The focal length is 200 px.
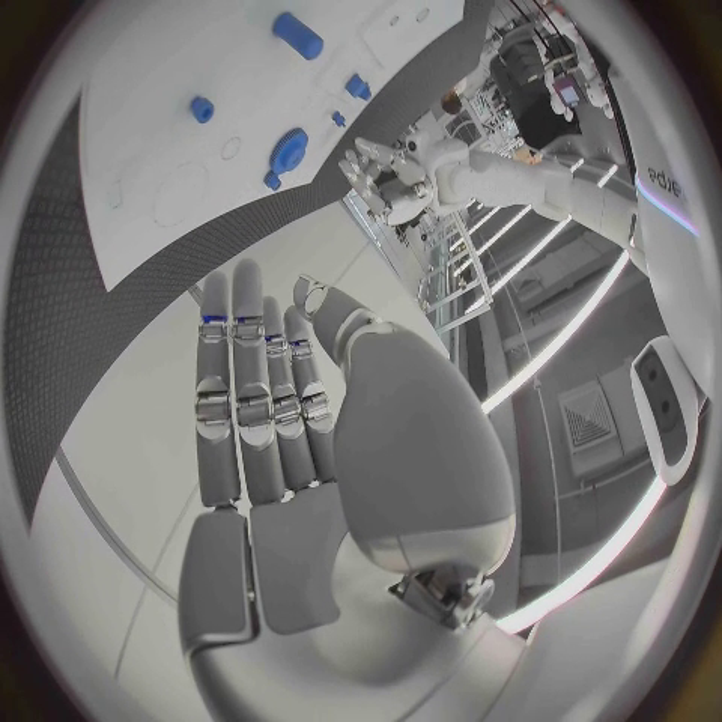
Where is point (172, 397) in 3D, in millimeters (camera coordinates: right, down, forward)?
(-696, 110, 593)

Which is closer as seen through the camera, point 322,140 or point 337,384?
point 322,140

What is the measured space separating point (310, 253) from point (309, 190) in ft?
1.879

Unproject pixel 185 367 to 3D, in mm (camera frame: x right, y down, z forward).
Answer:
(-653, 18, 633)

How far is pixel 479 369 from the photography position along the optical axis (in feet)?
7.143

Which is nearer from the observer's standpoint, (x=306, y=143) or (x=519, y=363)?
(x=306, y=143)

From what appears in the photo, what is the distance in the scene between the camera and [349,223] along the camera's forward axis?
1033 millimetres

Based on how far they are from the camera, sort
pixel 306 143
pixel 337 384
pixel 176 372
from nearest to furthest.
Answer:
1. pixel 306 143
2. pixel 176 372
3. pixel 337 384

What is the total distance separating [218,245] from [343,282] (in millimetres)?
787

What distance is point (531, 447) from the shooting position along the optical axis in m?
1.424

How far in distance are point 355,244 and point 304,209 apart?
619 millimetres

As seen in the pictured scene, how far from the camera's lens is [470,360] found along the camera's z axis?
233.5 cm

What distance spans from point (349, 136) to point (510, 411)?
2.234 m

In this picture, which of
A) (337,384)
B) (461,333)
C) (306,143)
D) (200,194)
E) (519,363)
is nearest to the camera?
(200,194)

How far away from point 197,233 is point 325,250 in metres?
0.844

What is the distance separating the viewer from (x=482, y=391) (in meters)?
2.033

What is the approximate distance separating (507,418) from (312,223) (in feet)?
7.110

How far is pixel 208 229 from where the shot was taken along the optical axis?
210 millimetres

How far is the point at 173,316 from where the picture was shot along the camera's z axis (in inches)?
23.82

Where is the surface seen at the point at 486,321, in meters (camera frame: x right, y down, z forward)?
(1.760, -0.434, 2.346)

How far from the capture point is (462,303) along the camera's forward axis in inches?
101.49

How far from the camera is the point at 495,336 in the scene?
7.042 feet

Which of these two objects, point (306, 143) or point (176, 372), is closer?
point (306, 143)
